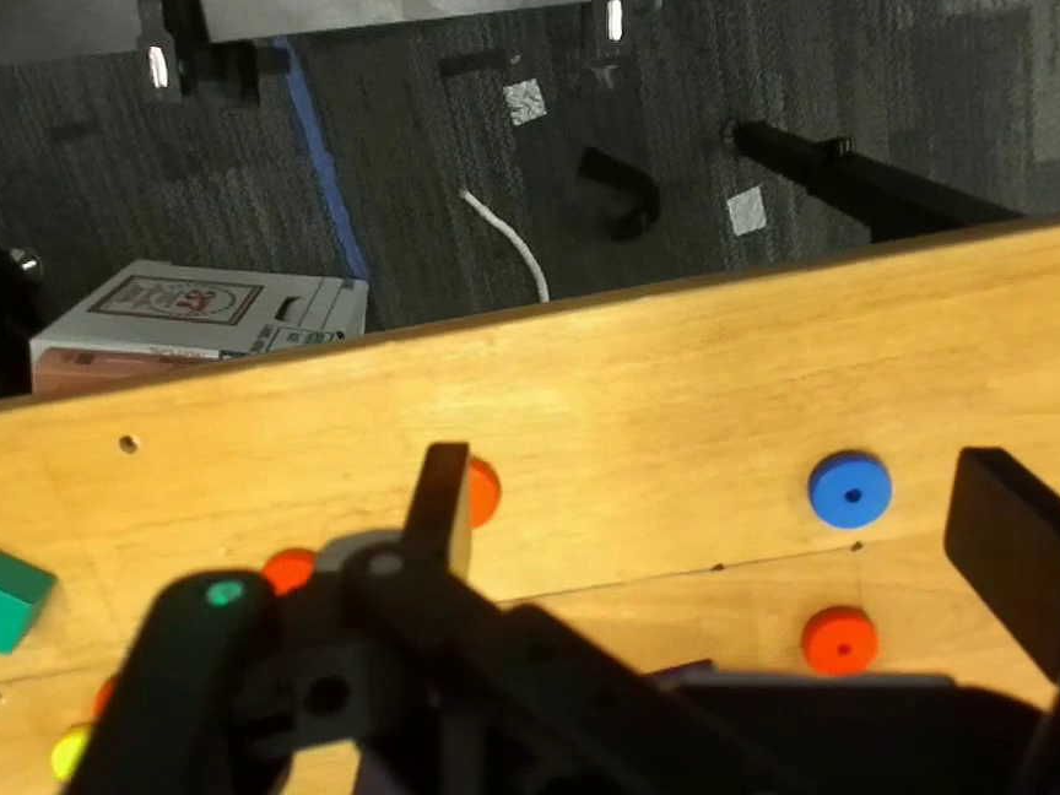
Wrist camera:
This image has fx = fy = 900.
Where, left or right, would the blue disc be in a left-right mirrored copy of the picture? left
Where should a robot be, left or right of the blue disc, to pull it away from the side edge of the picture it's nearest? left
